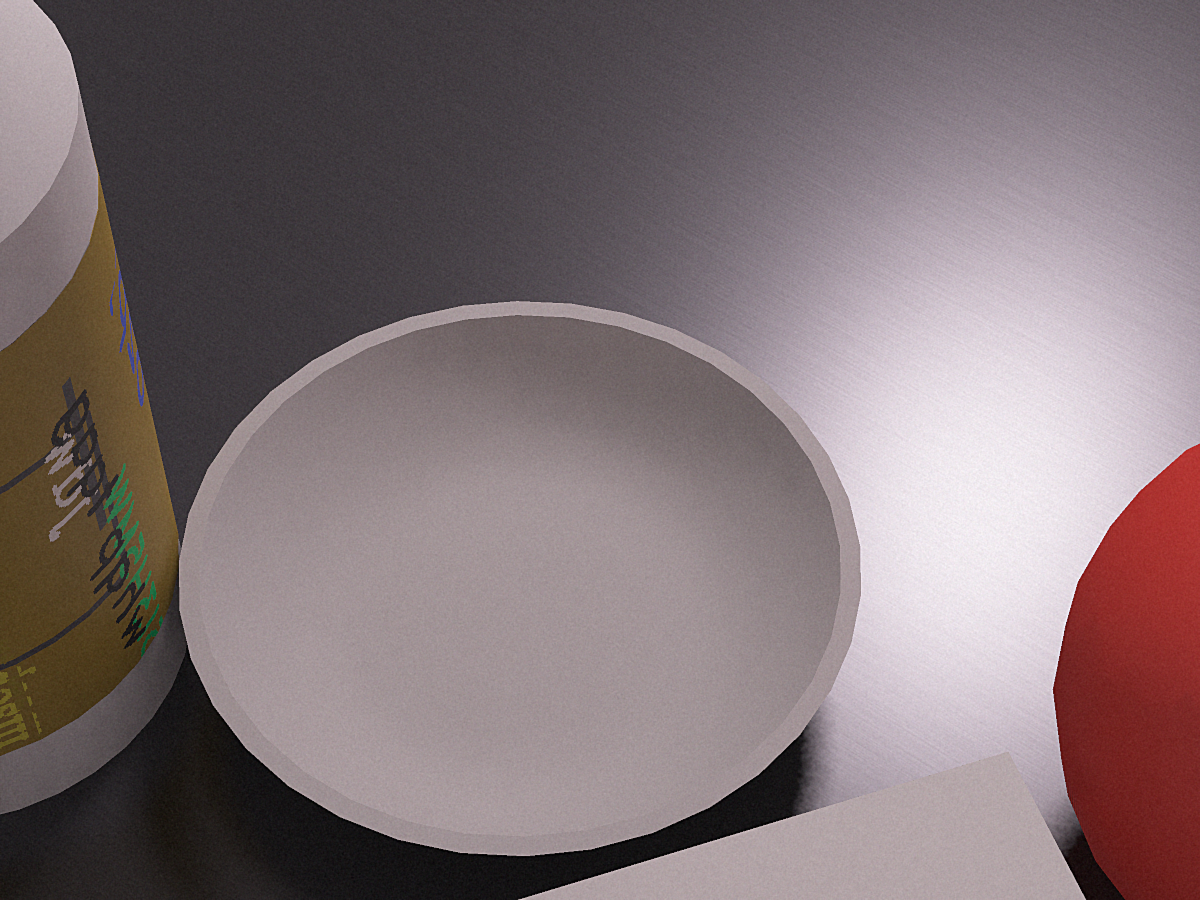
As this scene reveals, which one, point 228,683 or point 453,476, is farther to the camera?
point 453,476

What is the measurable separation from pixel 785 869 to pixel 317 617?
0.17m

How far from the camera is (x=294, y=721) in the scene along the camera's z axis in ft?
1.11

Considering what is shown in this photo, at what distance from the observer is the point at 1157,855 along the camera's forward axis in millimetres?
291

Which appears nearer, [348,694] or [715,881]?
[715,881]

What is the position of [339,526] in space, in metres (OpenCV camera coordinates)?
(-0.041, 0.012, 0.369)

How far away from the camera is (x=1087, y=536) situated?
0.38 meters

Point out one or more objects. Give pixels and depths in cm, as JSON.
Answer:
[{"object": "bowl", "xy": [519, 578], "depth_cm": 36.5}]

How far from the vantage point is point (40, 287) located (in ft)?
0.92

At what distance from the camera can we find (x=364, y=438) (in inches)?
14.72

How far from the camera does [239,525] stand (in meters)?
0.36

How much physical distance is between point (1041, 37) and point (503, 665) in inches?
6.95

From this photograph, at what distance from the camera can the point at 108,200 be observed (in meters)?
0.42

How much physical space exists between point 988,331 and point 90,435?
0.17 meters

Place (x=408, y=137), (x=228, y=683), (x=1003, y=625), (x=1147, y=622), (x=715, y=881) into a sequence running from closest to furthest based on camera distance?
(x=715, y=881) < (x=1147, y=622) < (x=228, y=683) < (x=1003, y=625) < (x=408, y=137)

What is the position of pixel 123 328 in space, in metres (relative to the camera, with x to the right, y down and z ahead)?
(-0.063, -0.016, 0.310)

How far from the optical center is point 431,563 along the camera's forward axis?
1.204ft

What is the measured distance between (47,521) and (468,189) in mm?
140
